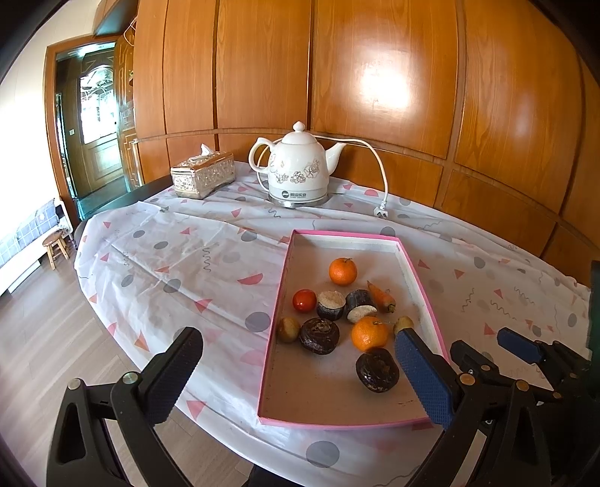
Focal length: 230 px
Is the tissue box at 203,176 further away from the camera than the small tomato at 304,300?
Yes
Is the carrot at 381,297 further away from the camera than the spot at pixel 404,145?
No
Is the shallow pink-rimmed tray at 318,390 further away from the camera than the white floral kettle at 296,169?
No
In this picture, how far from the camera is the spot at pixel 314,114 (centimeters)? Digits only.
54.2
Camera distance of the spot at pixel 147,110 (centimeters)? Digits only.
82.9
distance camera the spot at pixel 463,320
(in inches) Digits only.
10.8
